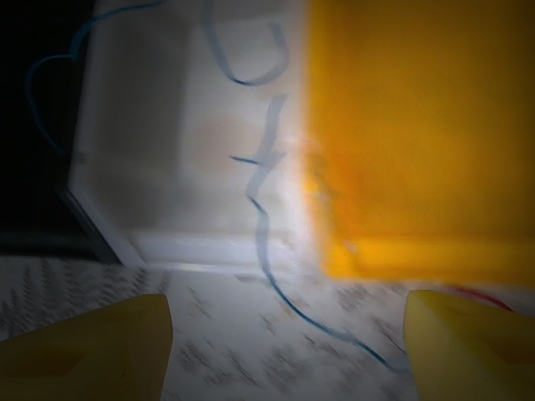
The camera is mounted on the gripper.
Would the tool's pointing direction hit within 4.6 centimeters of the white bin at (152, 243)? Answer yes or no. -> no
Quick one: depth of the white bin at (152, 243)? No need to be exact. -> around 23 centimeters
